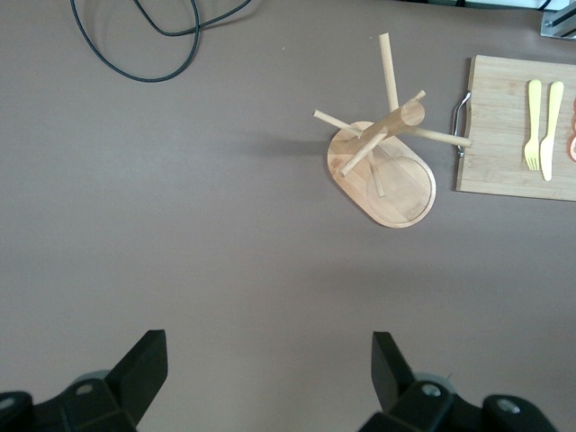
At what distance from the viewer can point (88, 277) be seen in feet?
2.051

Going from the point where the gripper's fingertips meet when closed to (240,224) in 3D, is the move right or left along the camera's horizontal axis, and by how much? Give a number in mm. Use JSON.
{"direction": "left", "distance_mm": 80}

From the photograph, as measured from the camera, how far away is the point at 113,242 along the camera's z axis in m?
0.622

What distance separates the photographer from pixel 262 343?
650mm

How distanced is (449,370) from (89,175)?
760 millimetres

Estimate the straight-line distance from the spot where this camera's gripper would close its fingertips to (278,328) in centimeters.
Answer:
50.5

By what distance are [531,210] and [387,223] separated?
0.279 metres

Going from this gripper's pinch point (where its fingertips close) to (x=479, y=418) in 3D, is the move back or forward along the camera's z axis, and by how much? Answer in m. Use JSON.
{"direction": "back", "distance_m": 0.066}

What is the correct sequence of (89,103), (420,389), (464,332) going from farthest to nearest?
1. (464,332)
2. (89,103)
3. (420,389)

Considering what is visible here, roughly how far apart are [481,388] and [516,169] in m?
0.425

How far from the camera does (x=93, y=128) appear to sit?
0.603 m

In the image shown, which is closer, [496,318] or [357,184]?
[357,184]

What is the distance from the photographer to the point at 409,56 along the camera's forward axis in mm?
614

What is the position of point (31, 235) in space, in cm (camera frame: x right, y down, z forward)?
(-45.9, 2.7, 61.4)

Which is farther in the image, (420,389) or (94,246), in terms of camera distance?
(94,246)

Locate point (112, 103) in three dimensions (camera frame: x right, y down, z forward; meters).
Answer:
(-0.310, -0.203, 0.600)

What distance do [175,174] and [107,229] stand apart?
15.7 centimetres

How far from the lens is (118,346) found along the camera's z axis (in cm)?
63.9

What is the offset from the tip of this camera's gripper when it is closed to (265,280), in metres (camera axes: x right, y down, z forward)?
(-0.037, 0.048, 0.475)

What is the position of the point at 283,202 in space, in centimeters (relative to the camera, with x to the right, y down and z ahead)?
(-1.2, -3.2, 62.9)

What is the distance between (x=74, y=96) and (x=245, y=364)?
56.5cm

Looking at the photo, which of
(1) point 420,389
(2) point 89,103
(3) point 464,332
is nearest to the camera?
(1) point 420,389

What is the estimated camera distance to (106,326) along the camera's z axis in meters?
0.634

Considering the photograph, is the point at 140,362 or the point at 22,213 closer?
the point at 140,362

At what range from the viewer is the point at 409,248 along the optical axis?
0.646 metres

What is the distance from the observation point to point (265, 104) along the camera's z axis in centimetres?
61.2

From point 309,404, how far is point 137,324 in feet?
1.171
